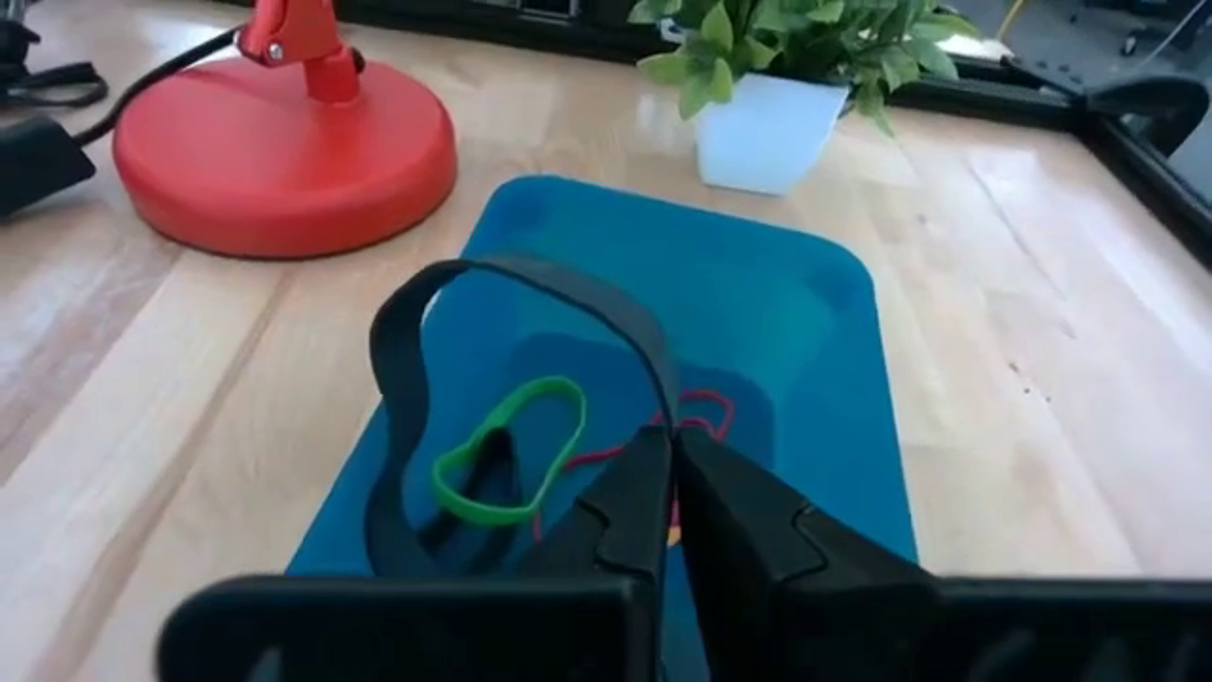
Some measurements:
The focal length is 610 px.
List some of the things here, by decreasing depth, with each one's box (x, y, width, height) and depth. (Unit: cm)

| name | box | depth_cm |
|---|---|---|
| potted green plant | [631, 0, 346, 195] | 28.6 |
| red desk lamp | [114, 0, 342, 260] | 27.2 |
| blue tray | [288, 176, 629, 504] | 23.8 |
| green rubber band | [432, 375, 155, 152] | 17.5 |

